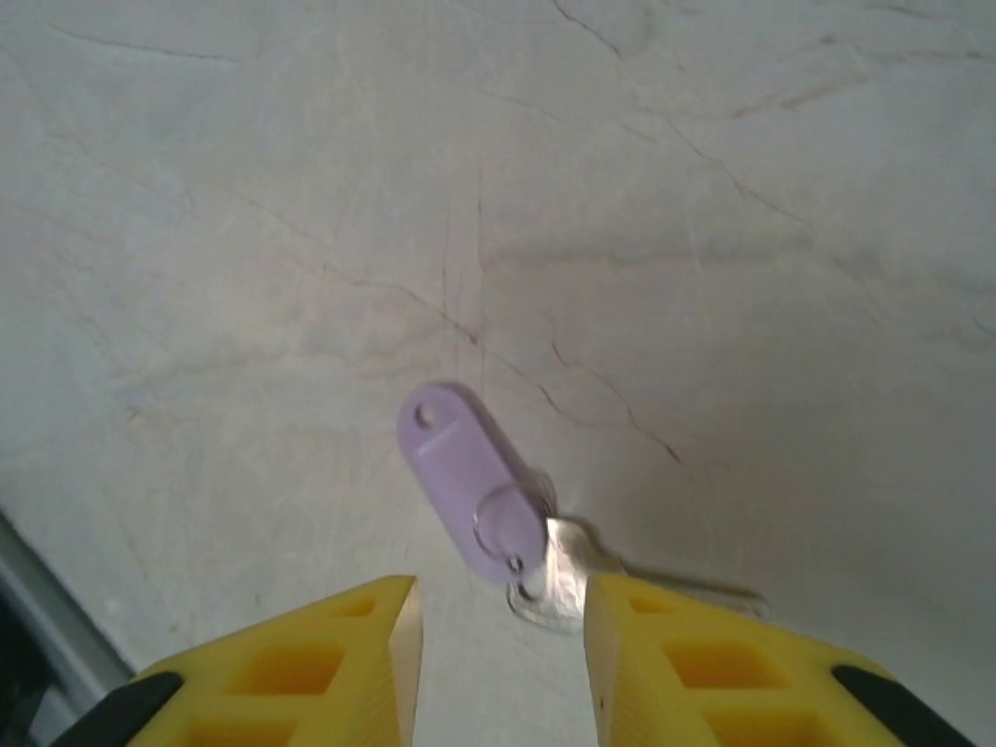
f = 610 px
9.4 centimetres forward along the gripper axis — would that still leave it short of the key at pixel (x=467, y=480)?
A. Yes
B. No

B

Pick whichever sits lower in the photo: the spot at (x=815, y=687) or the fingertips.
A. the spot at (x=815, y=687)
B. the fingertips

A

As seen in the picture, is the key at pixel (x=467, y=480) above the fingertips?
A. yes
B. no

A

